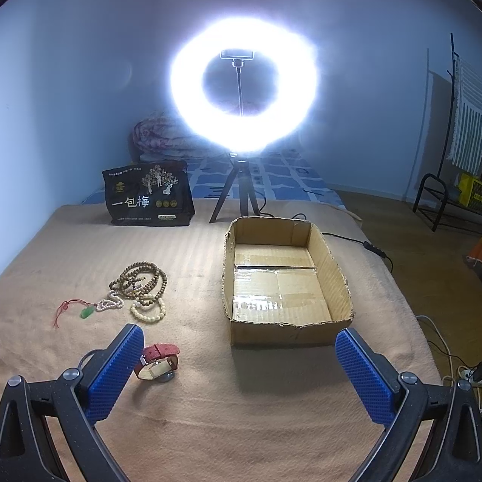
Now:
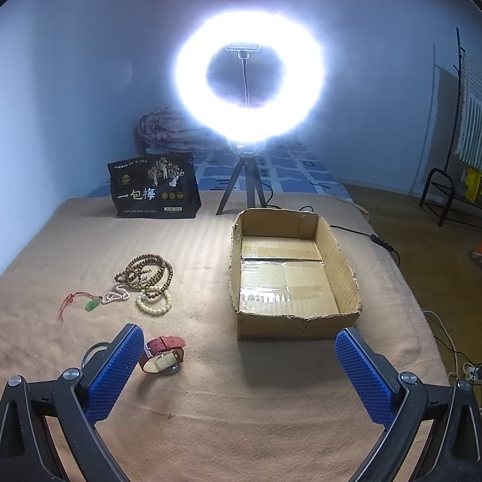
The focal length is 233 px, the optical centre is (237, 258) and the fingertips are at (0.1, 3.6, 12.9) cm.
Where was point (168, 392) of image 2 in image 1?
[162, 399]
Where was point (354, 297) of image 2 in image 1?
[346, 304]
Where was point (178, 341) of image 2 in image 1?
[172, 349]
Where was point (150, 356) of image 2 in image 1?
[145, 363]
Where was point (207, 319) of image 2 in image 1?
[200, 327]
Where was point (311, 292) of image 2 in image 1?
[304, 299]
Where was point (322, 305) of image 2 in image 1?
[314, 313]
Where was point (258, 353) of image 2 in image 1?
[251, 359]
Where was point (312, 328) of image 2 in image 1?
[305, 336]
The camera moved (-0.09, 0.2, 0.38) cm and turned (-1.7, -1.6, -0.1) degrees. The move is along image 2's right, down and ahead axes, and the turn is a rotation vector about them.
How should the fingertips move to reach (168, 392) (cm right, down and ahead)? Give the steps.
Match in image 1: (162, 399)
Lens distortion: too large to triangulate
Estimated depth ≈ 24.2 cm
Right of the camera ≈ -8.5 cm
Down from the camera ≈ 16.5 cm
Offset = (right, down, depth) − fingertips = (-8.5, 16.5, 24.2) − (0.1, 3.6, 12.9) = (-8.6, 12.9, 11.3) cm
Is that point where the fingertips would close? no
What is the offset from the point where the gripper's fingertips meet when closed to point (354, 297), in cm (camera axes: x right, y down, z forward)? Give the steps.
Match in image 1: (346, 304)
Lens distortion: too large to triangulate
Estimated depth ≈ 29.2 cm
Right of the camera ≈ 16.2 cm
Down from the camera ≈ 5.4 cm
Offset = (right, down, depth) − fingertips = (16.2, 5.4, 29.2) − (0.1, 3.6, 12.9) = (16.1, 1.8, 16.3) cm
Is that point where the fingertips would close? no
